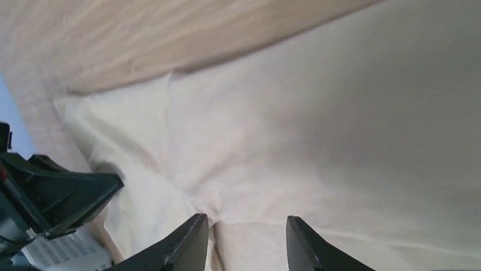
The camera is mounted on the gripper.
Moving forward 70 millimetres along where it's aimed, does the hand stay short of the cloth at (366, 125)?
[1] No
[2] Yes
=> 1
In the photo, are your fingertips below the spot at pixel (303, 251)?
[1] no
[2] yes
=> 1
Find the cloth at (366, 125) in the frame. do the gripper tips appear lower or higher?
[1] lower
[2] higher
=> 1
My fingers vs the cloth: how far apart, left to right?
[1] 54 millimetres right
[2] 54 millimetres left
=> 1
